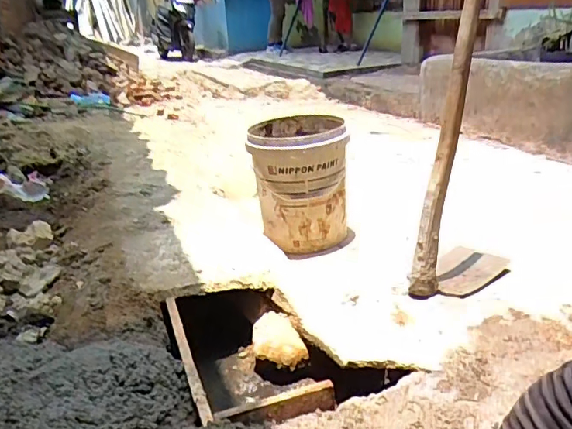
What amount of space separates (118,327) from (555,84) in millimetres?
2292

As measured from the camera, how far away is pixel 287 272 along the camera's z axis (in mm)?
1427

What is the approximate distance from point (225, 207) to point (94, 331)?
714mm

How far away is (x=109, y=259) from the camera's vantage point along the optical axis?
4.091 feet

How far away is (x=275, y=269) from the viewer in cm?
138.6

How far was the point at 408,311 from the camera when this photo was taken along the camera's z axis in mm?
1081

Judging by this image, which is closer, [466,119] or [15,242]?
[15,242]

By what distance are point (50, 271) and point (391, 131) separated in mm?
2097

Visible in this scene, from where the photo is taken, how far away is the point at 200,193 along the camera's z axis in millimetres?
1718

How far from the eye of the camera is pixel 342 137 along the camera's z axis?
4.660 feet

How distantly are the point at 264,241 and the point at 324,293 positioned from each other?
0.779 ft

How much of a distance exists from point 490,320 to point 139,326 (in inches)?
29.26

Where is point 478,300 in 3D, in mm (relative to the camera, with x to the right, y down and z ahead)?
(446, 198, 1127)

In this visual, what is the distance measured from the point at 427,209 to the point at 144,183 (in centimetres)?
107.6

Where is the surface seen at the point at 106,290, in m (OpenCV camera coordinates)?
(-0.414, 0.174, 1.125)

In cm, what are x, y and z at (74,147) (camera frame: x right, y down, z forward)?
(-97.9, -31.1, 225.7)

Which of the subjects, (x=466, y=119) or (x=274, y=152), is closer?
(x=274, y=152)

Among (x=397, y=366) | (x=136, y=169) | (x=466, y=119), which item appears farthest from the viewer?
(x=466, y=119)

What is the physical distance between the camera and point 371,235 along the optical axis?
160.2 cm

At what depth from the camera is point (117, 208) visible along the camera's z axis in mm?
1543

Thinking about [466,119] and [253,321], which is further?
[466,119]

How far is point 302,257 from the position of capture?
1486mm

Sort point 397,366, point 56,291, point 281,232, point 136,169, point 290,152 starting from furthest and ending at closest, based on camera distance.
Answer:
point 136,169
point 281,232
point 290,152
point 56,291
point 397,366
